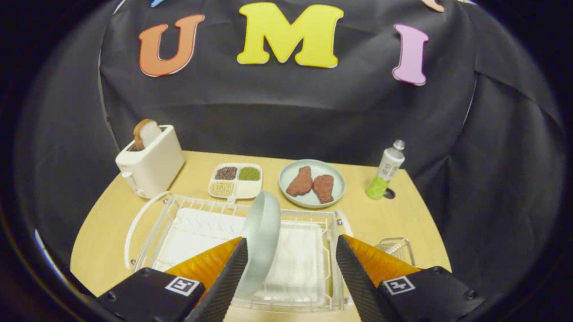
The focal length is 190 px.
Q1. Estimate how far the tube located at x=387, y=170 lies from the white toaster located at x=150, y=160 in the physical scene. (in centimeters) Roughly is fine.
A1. 63 cm

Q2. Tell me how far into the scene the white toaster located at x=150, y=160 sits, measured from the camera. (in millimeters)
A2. 390 mm

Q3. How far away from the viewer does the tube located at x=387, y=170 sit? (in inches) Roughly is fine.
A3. 17 in

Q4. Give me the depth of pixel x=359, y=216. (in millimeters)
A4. 447 mm

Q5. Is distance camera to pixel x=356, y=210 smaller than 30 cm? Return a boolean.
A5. false

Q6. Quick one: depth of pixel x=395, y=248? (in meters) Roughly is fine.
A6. 0.29 m

